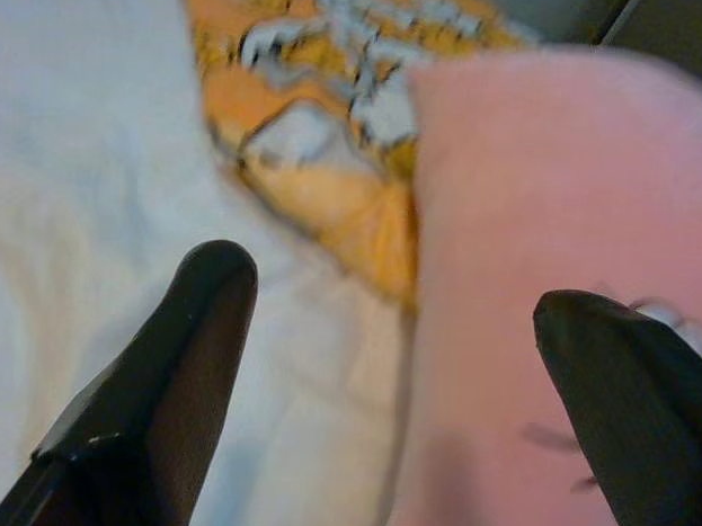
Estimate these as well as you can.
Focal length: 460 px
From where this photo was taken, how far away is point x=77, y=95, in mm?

It's 384 millimetres away.

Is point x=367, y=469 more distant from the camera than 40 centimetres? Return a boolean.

False

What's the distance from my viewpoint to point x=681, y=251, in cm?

Looks like 20.2 centimetres.

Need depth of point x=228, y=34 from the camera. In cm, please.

The depth is 52.0 centimetres.

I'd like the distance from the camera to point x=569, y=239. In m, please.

Maybe 0.222 metres.

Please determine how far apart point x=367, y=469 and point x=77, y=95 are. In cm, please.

I get 37.2 centimetres.

